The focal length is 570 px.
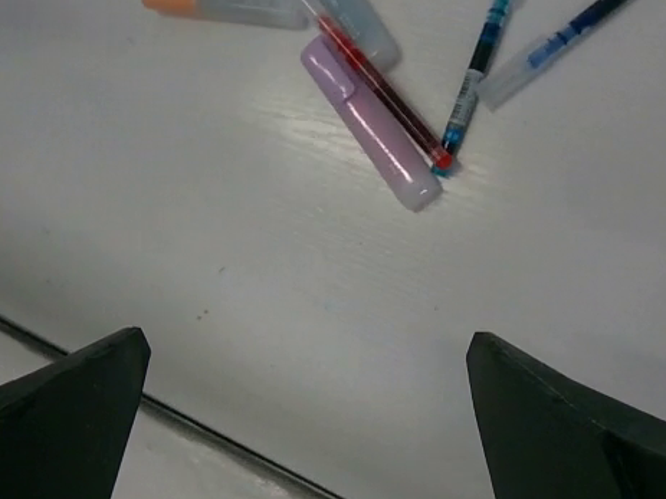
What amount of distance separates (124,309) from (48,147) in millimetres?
142

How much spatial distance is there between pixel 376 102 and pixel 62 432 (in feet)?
0.88

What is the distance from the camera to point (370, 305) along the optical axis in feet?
1.12

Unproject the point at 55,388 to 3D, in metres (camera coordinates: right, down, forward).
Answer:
(-0.051, 0.026, 0.102)

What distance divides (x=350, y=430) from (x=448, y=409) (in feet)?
0.21

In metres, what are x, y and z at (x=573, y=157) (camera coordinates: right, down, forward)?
(0.126, -0.048, 0.300)

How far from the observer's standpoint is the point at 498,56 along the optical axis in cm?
31.2

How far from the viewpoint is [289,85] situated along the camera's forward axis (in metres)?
0.36

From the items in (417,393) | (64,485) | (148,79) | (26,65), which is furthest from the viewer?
(26,65)

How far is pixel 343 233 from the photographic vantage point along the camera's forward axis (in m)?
0.35

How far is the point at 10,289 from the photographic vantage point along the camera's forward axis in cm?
45.3

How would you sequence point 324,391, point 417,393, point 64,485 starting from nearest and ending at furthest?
point 64,485
point 417,393
point 324,391

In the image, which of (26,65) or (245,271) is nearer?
(245,271)

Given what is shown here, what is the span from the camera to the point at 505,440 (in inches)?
4.60

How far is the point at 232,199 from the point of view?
14.77 inches

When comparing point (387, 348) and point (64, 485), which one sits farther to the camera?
point (387, 348)

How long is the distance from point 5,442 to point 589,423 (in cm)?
8.9

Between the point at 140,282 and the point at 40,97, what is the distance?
0.17 m

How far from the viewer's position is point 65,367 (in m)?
0.11

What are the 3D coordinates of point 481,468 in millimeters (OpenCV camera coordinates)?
(85, 126, 320)

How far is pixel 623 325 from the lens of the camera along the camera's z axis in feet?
0.96

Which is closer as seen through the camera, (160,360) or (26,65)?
(160,360)

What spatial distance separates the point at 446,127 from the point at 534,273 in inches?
3.71
